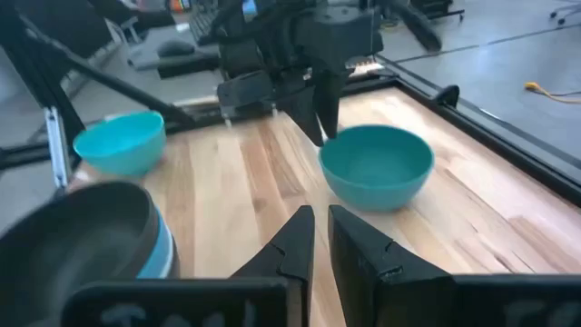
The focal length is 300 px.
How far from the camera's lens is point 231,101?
0.931 ft

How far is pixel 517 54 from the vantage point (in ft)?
10.375

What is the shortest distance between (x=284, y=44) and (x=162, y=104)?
1.391 feet

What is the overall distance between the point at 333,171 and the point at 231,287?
16.09 inches

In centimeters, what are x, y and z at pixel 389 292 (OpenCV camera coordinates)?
(2.0, 2.6, 5.9)

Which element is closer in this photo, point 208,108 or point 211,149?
point 211,149

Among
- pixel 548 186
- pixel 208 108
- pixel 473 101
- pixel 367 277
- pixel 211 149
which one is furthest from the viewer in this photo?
pixel 473 101

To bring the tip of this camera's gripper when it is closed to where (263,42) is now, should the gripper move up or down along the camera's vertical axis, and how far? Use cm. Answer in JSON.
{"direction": "up", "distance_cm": 14.7}

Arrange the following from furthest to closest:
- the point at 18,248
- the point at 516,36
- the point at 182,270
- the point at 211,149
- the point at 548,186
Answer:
the point at 516,36 → the point at 211,149 → the point at 548,186 → the point at 182,270 → the point at 18,248

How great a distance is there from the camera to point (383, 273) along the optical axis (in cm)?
6.2

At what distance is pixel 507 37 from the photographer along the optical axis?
11.728 ft

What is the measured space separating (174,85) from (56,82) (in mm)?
399

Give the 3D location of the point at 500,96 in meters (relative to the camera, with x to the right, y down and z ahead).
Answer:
(1.787, -0.580, 2.487)

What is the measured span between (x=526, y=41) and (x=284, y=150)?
170.50 inches

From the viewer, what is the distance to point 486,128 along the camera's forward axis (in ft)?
1.683

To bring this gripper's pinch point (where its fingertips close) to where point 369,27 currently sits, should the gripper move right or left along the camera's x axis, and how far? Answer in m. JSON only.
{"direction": "right", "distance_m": 0.055}

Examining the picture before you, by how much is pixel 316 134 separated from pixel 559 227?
0.320 meters

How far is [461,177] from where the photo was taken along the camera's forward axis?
0.443 meters

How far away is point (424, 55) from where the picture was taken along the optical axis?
134.79 inches

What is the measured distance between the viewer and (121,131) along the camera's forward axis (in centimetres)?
56.8

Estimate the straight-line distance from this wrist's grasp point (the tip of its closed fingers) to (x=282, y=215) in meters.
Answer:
0.314

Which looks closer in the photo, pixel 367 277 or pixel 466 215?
pixel 367 277

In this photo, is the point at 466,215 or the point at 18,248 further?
the point at 466,215

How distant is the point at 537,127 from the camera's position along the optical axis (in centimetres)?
208.0

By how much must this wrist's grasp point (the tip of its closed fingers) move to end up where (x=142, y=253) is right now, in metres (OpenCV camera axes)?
(-0.128, 0.052, 0.121)

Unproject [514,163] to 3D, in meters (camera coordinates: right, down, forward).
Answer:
(0.347, -0.003, 0.453)

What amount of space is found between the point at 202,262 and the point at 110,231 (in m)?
0.111
